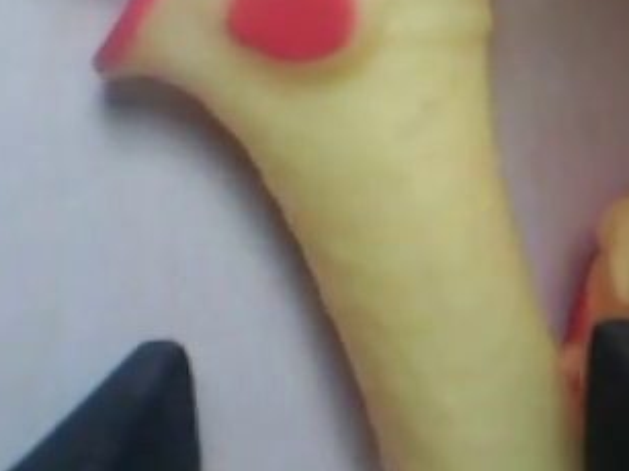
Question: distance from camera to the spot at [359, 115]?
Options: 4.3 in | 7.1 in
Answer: 4.3 in

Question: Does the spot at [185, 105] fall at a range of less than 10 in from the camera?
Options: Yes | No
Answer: Yes

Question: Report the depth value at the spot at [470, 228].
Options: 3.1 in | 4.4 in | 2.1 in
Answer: 4.4 in

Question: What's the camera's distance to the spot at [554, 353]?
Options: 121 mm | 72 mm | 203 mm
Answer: 121 mm

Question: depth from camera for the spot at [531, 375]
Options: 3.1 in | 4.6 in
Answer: 4.6 in

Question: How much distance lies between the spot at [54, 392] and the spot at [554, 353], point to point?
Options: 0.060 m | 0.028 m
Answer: 0.060 m

